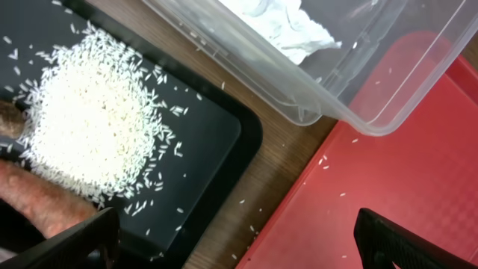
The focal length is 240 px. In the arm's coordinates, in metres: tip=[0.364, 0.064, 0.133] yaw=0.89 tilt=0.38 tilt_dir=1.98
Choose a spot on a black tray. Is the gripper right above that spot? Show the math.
Black tray: at (221, 152)
Going straight down, the gripper lands at: (211, 152)
Offset right in the image ≈ 0.009 m
Offset up in the image ≈ 0.000 m
Image right, in the arm's axes = (cos(yaw), sin(yaw)) = (cos(0.89), sin(0.89)) = (0.629, 0.777)
Image up, in the arm's axes = (-sin(yaw), cos(yaw)) = (-0.777, 0.629)
Move = offset right × image right + offset up × image up = 0.009 × (0.629, 0.777) + 0.000 × (-0.777, 0.629) = (0.006, 0.007) m
Goal = tip + move = (0.364, 0.064) + (0.006, 0.007) = (0.370, 0.071) m
Distance to move = √(0.006² + 0.007²) = 0.009 m
Lined up (within 0.02 m)? 0.009 < 0.02, so yes
